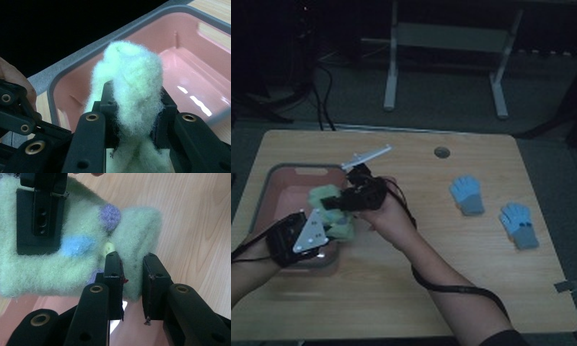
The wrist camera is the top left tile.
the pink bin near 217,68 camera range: 0.256 m
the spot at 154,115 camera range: 0.079 m
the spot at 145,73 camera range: 0.075 m
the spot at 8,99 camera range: 0.085 m
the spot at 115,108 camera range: 0.076 m
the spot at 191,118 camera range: 0.070 m
